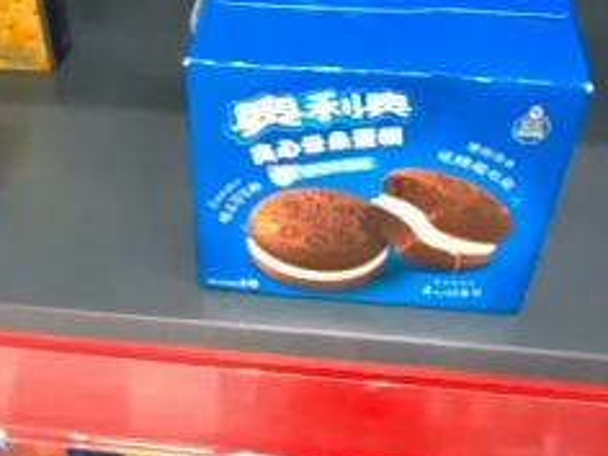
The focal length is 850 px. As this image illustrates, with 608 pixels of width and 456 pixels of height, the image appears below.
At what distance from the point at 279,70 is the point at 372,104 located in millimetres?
26

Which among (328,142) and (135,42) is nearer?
(328,142)

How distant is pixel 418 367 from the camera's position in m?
0.26

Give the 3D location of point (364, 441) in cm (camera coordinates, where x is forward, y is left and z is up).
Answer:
(26.4, -1.9, -6.8)

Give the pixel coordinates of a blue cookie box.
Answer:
(390, 124)

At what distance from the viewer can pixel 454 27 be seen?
236 mm

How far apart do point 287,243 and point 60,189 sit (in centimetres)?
10.0

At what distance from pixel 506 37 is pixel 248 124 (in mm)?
71

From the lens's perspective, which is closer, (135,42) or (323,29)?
(323,29)

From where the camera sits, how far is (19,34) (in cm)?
35.6

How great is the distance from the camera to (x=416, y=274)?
0.859 feet

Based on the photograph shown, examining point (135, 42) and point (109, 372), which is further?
point (135, 42)

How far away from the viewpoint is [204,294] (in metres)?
0.27

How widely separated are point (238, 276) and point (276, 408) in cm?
4.3

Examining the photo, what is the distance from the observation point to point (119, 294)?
26.8 cm

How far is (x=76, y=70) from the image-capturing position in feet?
1.20

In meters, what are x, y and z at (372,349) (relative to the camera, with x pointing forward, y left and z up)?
(0.258, -0.021, -0.038)

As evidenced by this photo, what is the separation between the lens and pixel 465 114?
227 mm
